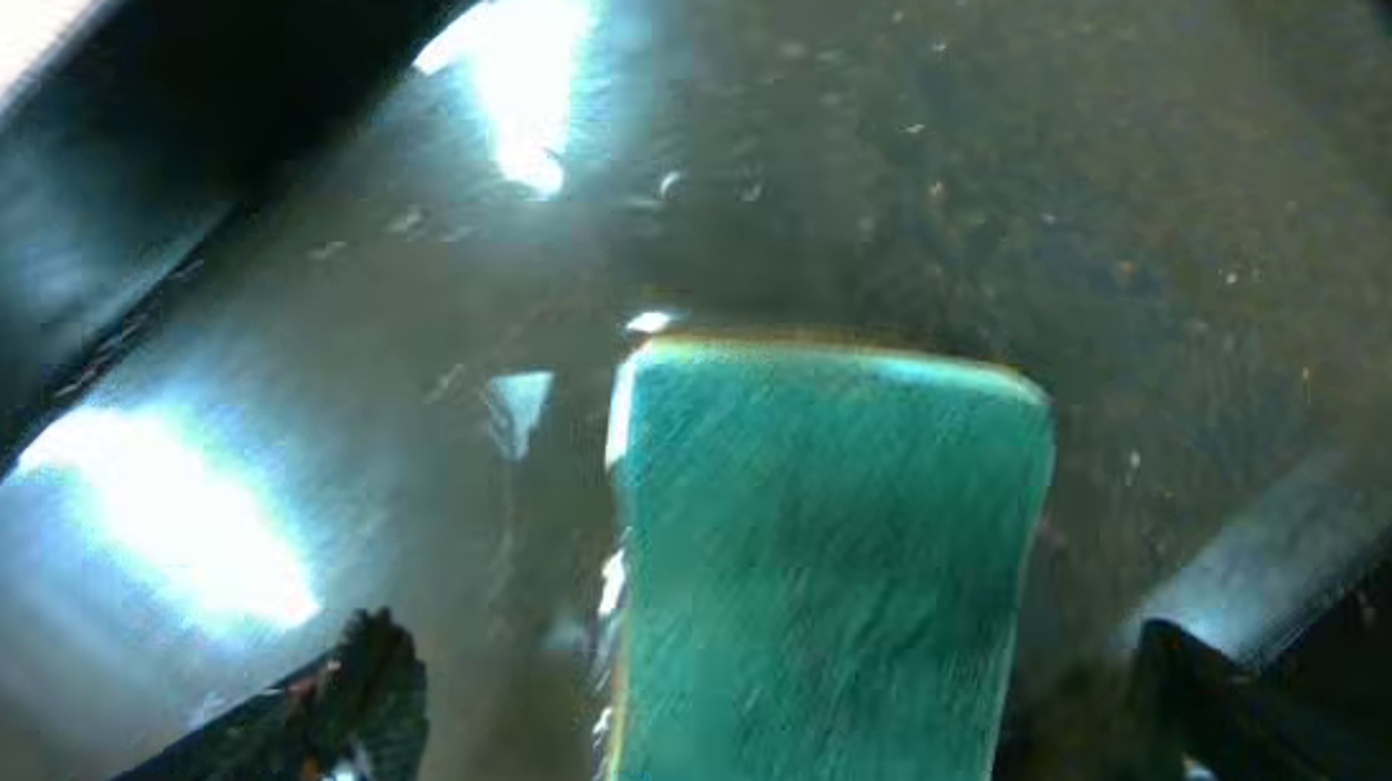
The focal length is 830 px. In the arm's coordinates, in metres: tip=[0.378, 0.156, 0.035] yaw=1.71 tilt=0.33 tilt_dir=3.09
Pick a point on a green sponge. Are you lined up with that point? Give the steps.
Green sponge: at (825, 581)
Going straight down, the gripper lands at: (762, 627)
Error right in the picture ≈ 0.008 m
Error up in the picture ≈ 0.006 m
Picture right, in the arm's axes = (cos(yaw), sin(yaw)) = (cos(1.71), sin(1.71)) = (-0.139, 0.990)
Picture up, in the arm's axes = (-sin(yaw), cos(yaw)) = (-0.990, -0.139)
Move = error right · picture right + error up · picture up = 0.008 · (-0.139, 0.990) + 0.006 · (-0.990, -0.139) = (-0.007, 0.007) m
Target = tip + move = (0.378, 0.156) + (-0.007, 0.007) = (0.371, 0.163) m
Distance to move = √((-0.007)² + 0.007²) = 0.010 m
Lined up (within 0.02 m)? 0.010 < 0.02, so yes
